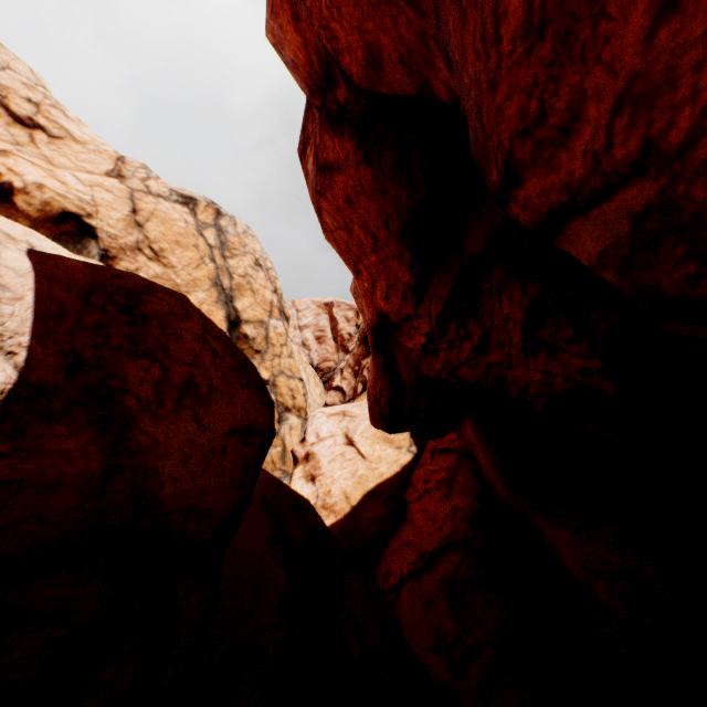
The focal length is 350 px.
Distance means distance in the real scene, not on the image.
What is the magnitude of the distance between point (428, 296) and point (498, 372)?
1.99m

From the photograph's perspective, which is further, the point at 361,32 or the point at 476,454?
the point at 476,454

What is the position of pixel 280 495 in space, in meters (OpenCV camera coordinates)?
(-1.56, 3.01, 7.48)

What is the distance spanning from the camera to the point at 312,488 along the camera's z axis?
59.6ft

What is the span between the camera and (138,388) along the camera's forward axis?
12.4 ft

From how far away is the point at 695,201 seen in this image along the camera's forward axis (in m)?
1.52

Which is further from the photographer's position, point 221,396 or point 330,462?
point 330,462

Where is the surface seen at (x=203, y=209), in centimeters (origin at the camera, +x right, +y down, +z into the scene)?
(-898, -865, 2120)

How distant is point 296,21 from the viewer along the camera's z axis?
147 inches

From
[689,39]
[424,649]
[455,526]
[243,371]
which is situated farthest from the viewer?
[455,526]

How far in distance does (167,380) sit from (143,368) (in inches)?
10.8

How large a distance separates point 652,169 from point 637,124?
22 centimetres

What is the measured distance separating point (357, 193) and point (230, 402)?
11.1 feet

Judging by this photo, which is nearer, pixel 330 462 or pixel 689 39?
pixel 689 39

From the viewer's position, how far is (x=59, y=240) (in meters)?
14.0

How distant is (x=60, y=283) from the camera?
11.5 feet

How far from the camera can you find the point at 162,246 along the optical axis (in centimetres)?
1772

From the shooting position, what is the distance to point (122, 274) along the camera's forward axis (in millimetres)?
3959

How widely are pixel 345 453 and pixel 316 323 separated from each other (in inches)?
1008

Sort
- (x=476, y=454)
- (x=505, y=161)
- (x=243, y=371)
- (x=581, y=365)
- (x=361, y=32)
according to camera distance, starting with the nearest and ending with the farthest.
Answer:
(x=505, y=161)
(x=361, y=32)
(x=581, y=365)
(x=243, y=371)
(x=476, y=454)

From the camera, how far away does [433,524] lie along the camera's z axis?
50.7 ft

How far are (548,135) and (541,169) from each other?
20 cm

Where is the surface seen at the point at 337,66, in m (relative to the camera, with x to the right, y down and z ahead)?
(-0.18, -3.18, 3.93)
